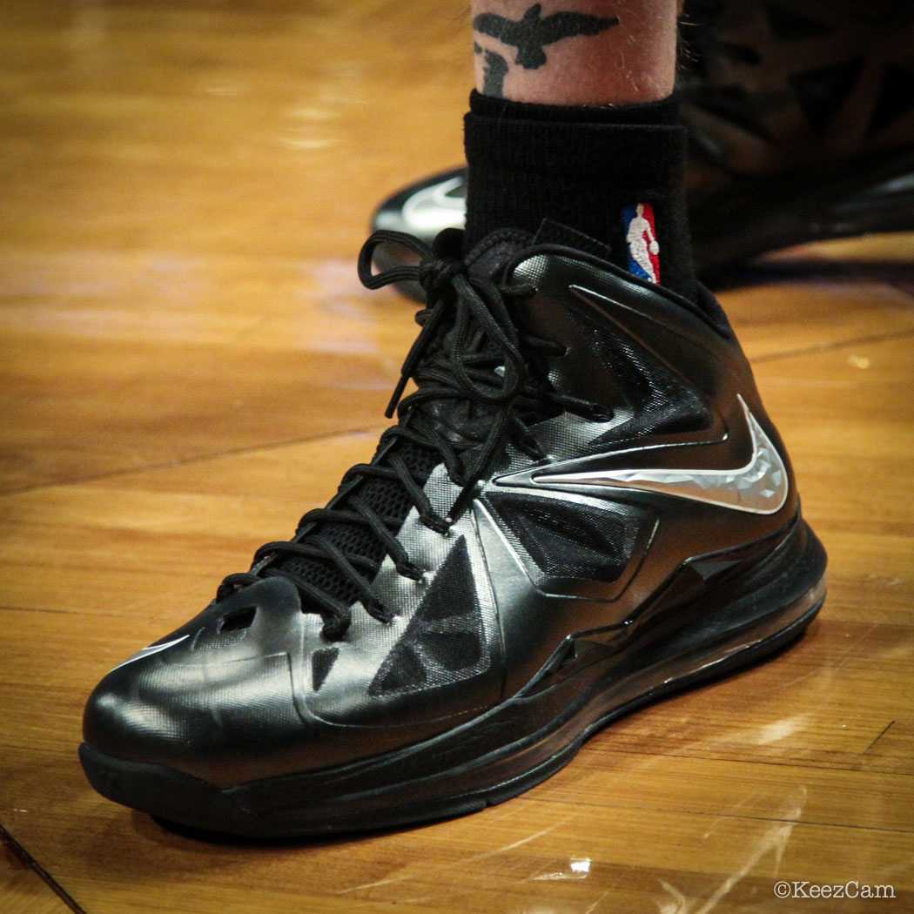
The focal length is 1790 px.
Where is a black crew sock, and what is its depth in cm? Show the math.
Location: (585, 179)
Edge pixels: (467, 137), (686, 214)
Size in the image = √((686 - 467)² + (214 - 137)²) = 232 px
True size ≈ 9.4 cm
Depth = focal length · true size / size in the image = 1790 · 9.4 / 232 = 72.5 cm
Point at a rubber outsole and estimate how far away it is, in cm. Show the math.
Location: (480, 742)
Edge pixels: (107, 796), (815, 615)
Size in the image = √((815 - 107)² + (796 - 615)²) = 731 px
True size ≈ 28.0 cm
Depth = focal length · true size / size in the image = 1790 · 28.0 / 731 = 68.6 cm
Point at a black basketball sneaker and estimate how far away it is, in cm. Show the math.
Location: (480, 562)
Edge pixels: (157, 815), (743, 359)
Size in the image = √((743 - 157)² + (815 - 359)²) = 743 px
True size ≈ 29.2 cm
Depth = focal length · true size / size in the image = 1790 · 29.2 / 743 = 70.3 cm
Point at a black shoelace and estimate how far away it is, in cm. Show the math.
Location: (450, 390)
Edge pixels: (324, 635), (510, 284)
Size in the image = √((510 - 324)² + (635 - 284)²) = 397 px
True size ≈ 15.7 cm
Depth = focal length · true size / size in the image = 1790 · 15.7 / 397 = 70.8 cm
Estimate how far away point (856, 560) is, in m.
0.862
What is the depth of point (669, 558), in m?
0.736
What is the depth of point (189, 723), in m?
0.658
